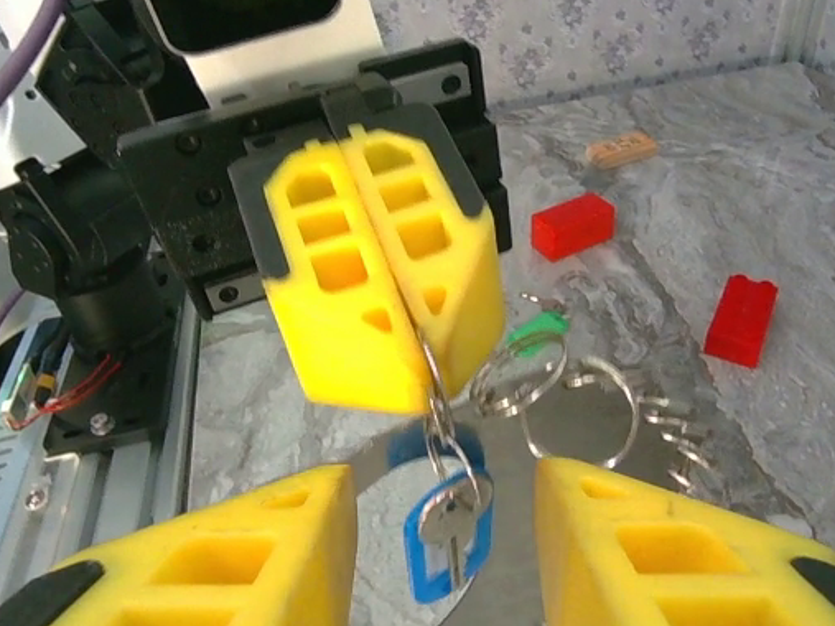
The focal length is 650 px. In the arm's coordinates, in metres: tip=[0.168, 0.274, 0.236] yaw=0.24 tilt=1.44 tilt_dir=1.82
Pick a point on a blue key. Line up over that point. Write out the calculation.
Blue key: pixel (447, 532)
Spot straight below the gripper: below the picture
Offset right in the picture ≈ -0.002 m
Offset up in the picture ≈ 0.011 m
Picture right, in the arm's axes = (cos(yaw), sin(yaw)) = (cos(0.24), sin(0.24)) = (0.971, 0.238)
Picture up, in the arm's axes = (-sin(yaw), cos(yaw)) = (-0.238, 0.971)
Move = offset right * picture right + offset up * picture up = -0.002 * (0.971, 0.238) + 0.011 * (-0.238, 0.971) = (-0.005, 0.010) m
New position = tip + move = (0.168, 0.274) + (-0.005, 0.010) = (0.163, 0.284) m
Distance to move = sqrt((-0.005)^2 + 0.010^2) = 0.011 m
Lined up already (within 0.02 m)? 0.011 < 0.02, so yes
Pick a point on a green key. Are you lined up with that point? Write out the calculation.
Green key: pixel (534, 325)
Spot straight below the gripper: below the picture
Offset right in the picture ≈ 0.053 m
Offset up in the picture ≈ 0.279 m
Picture right, in the arm's axes = (cos(yaw), sin(yaw)) = (cos(0.24), sin(0.24)) = (0.971, 0.238)
Picture up, in the arm's axes = (-sin(yaw), cos(yaw)) = (-0.238, 0.971)
Move = offset right * picture right + offset up * picture up = 0.053 * (0.971, 0.238) + 0.279 * (-0.238, 0.971) = (-0.015, 0.284) m
New position = tip + move = (0.168, 0.274) + (-0.015, 0.284) = (0.153, 0.558) m
Distance to move = sqrt((-0.015)^2 + 0.284^2) = 0.284 m
Lined up (within 0.02 m)? 0.284 >= 0.02, so no
